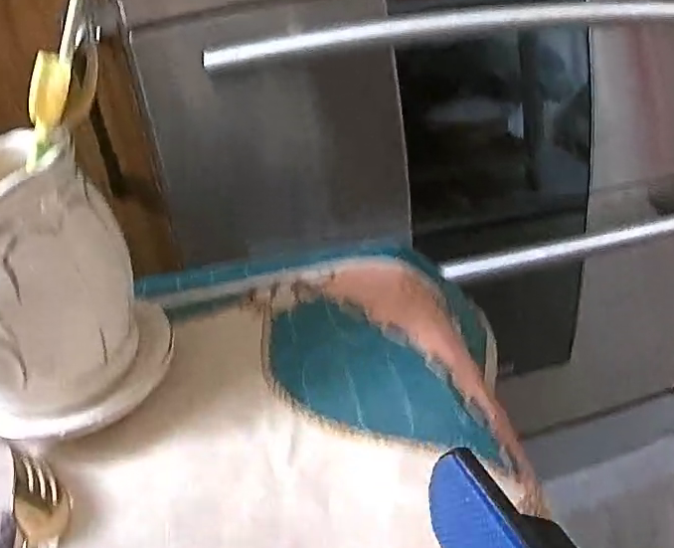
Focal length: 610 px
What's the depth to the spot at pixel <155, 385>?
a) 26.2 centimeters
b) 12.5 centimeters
a
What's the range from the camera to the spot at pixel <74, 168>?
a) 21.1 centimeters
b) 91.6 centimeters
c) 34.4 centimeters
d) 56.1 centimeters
a
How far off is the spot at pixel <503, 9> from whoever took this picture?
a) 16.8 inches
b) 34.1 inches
a
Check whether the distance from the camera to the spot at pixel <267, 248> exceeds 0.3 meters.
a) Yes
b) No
a
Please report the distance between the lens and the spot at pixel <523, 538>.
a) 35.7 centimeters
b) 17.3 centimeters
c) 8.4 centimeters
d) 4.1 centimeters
c
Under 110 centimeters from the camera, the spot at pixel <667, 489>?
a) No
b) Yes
b
